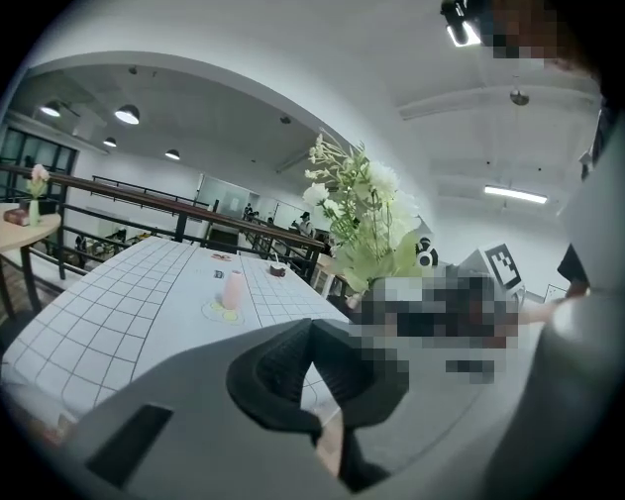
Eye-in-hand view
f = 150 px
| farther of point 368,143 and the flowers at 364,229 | point 368,143 |
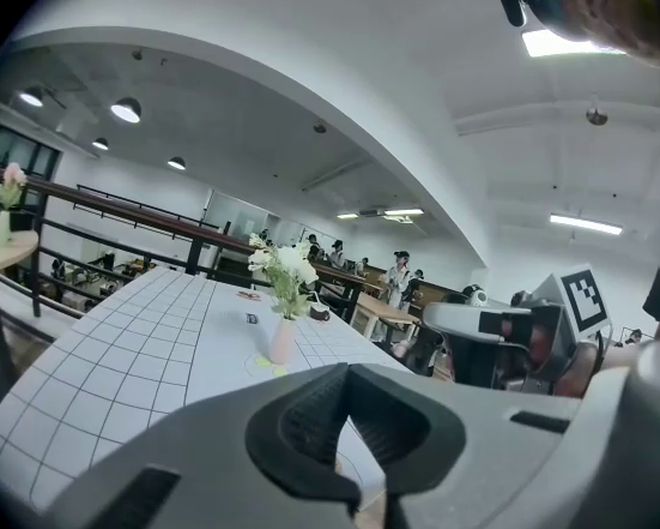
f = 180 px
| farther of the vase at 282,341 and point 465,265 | point 465,265 |
